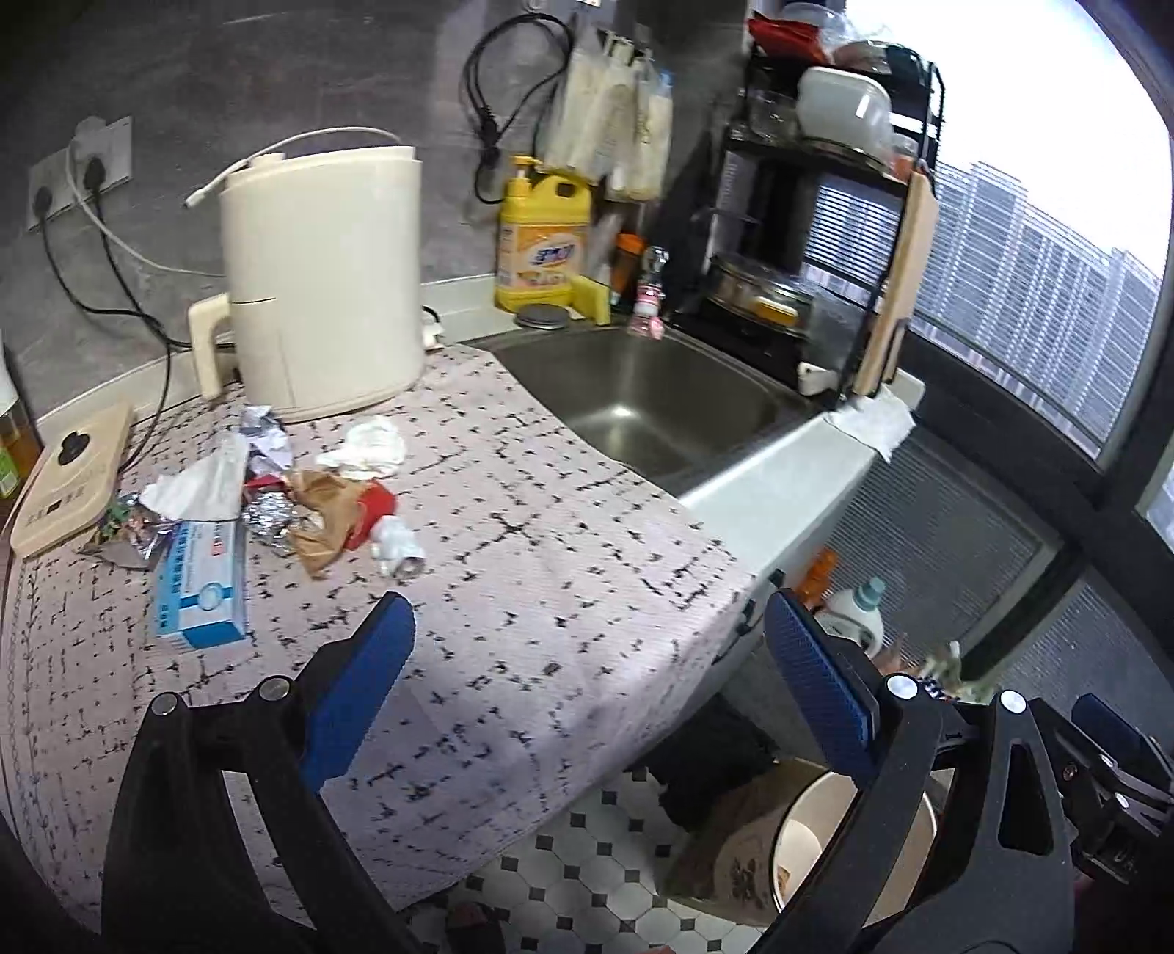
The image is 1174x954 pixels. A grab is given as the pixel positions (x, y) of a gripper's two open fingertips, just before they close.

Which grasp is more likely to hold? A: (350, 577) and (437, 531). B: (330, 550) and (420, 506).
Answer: A

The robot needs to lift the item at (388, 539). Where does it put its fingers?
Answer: [[363, 573], [428, 539]]

